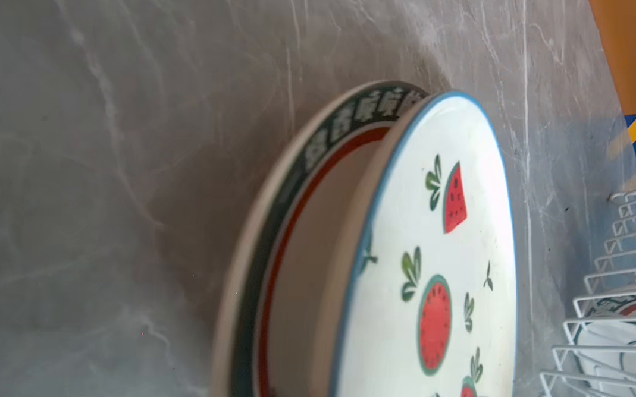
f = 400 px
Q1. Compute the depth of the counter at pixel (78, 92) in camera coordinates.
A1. Around 13.6 centimetres.

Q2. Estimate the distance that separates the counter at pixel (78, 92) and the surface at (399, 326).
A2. Around 12.2 centimetres, point to point.

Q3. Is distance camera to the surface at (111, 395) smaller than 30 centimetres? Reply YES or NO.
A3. YES.

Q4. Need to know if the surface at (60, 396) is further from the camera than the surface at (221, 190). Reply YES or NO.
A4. NO.

